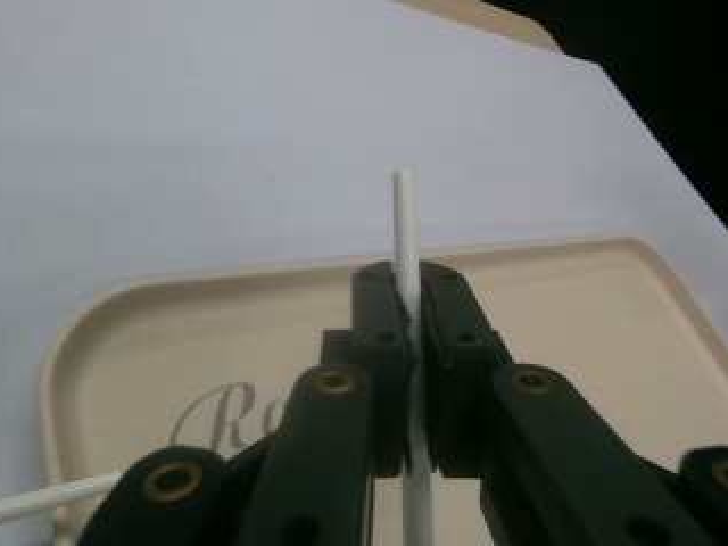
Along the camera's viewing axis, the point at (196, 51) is 24 cm out.
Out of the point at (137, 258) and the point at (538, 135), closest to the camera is the point at (137, 258).
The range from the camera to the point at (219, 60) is 25 cm.
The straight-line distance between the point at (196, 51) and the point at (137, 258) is 13 cm.
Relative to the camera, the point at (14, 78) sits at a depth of 18 cm.
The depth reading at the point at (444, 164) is 30 cm.
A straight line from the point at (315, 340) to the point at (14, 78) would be 15 cm long.
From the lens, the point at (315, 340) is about 19 cm away.
